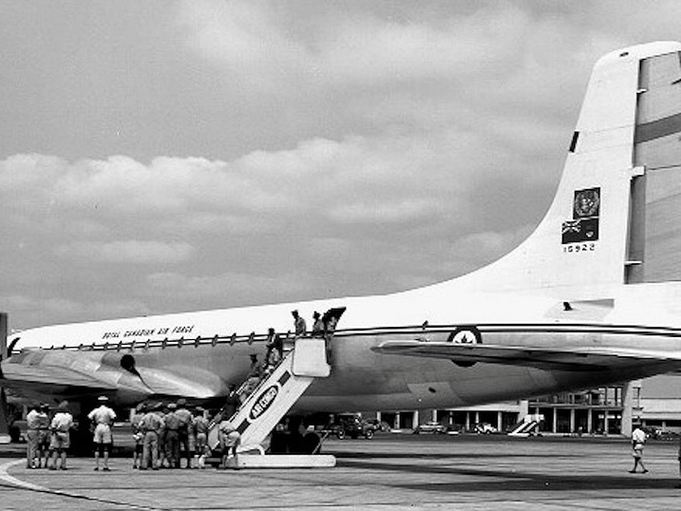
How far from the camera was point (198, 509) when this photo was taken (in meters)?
14.4

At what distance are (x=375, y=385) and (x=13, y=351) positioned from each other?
16380mm

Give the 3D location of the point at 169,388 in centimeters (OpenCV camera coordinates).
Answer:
(-470, 367, 3031)

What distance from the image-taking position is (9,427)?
3980 cm

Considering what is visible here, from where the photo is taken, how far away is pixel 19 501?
582 inches

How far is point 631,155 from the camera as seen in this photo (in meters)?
22.5

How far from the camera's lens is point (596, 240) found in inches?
897

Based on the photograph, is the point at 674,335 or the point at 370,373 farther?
the point at 370,373

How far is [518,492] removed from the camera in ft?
62.1

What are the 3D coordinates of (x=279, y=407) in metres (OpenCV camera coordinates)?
(-1.41, 3.54, 25.67)

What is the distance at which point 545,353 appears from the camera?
68.5 feet

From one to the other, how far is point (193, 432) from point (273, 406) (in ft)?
6.66

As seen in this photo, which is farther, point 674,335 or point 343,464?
point 343,464

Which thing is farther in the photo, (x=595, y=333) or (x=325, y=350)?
(x=325, y=350)

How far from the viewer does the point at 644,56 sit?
22.8 meters

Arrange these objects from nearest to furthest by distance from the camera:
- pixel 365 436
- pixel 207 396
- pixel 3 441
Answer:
1. pixel 207 396
2. pixel 3 441
3. pixel 365 436

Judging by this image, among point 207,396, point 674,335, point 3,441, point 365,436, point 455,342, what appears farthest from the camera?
point 365,436

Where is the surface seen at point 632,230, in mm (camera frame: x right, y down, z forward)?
(5705, -480, 22291)

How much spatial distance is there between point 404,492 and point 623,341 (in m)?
6.06

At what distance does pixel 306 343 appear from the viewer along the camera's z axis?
2643cm

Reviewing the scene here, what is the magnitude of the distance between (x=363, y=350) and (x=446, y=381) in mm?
2336

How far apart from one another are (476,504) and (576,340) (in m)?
6.96

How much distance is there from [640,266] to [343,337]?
25.8 ft
